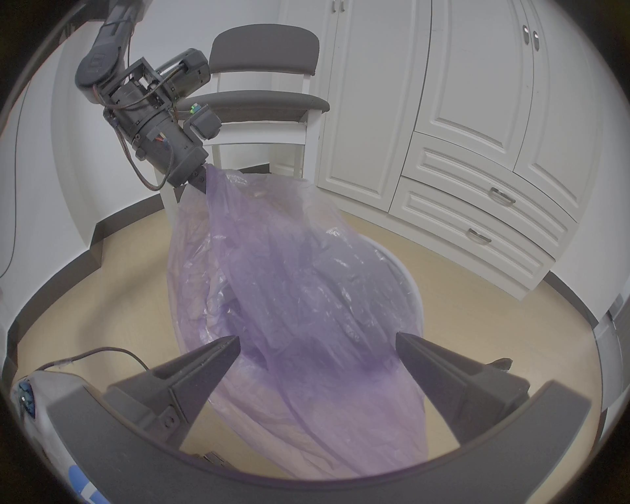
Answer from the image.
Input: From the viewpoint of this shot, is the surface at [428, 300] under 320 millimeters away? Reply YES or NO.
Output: NO
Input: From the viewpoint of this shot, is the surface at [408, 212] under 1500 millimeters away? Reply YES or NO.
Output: YES
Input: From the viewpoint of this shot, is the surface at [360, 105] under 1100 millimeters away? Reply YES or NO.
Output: YES
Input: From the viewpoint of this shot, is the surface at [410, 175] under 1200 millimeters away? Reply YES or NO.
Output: YES
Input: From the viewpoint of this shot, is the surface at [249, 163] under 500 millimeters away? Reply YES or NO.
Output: NO
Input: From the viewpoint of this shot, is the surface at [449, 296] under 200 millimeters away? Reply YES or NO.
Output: NO
